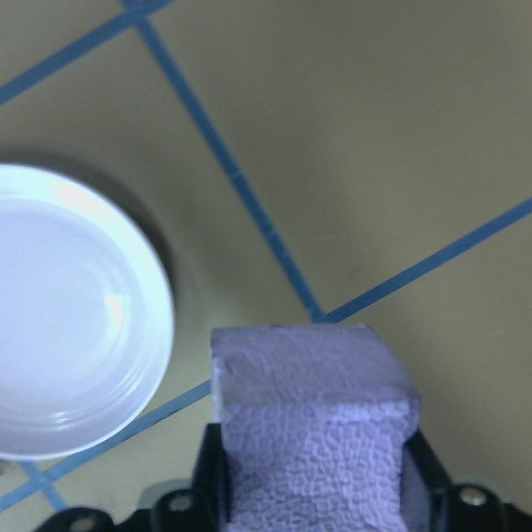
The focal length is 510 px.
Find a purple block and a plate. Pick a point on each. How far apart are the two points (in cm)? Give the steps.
Purple block: pixel (316, 403), depth ≈ 13.6 cm
Plate: pixel (42, 321), depth ≈ 35.4 cm
Difference in the image plane ≈ 17.0 cm
Depth difference = 35.4 - 13.6 = 21.8 cm
Straight-line distance = √(difference in the image plane² + depth difference²) = √(17.0² + 21.8²) = 27.6 cm
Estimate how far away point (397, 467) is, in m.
0.140
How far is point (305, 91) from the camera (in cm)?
33.8
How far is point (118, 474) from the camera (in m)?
0.381
